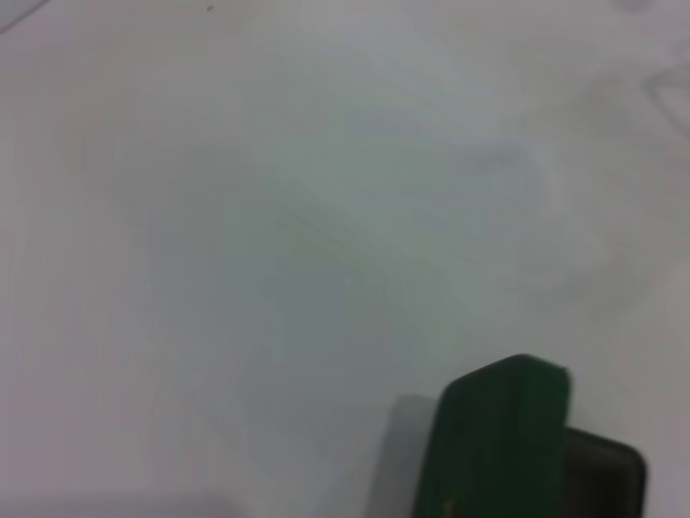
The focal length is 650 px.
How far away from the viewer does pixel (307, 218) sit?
The depth is 282 mm.
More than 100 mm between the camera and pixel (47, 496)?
Yes
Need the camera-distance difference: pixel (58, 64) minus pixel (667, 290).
Estimated 48 mm.
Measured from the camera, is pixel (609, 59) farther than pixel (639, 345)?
Yes
